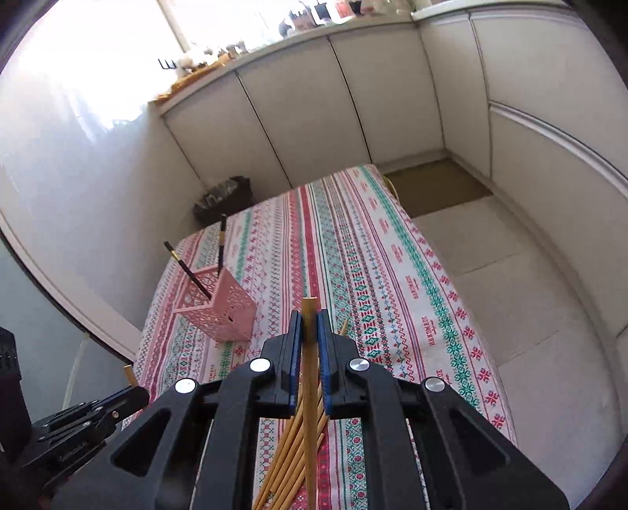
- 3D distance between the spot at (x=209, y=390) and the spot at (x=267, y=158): 42.9 in.
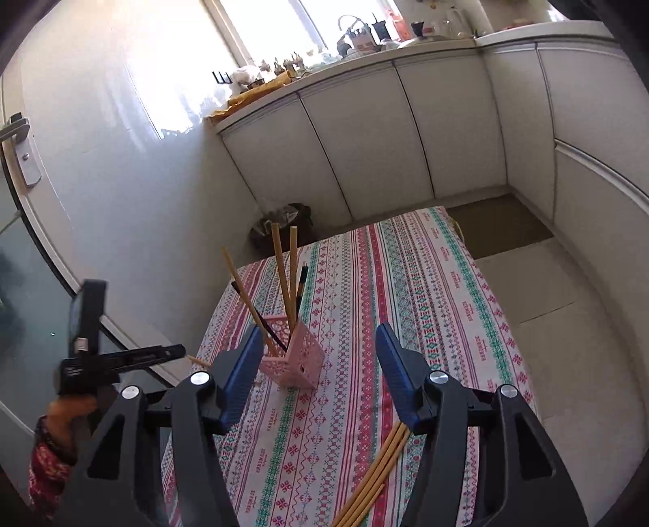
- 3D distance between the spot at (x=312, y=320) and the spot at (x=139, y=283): 17.5 in.
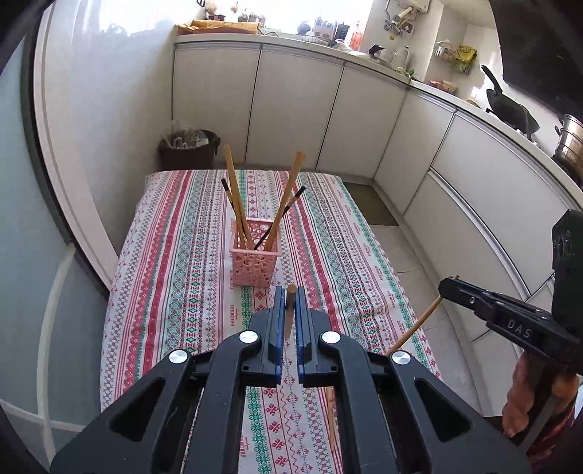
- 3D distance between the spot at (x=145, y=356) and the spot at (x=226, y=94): 41.0 in.
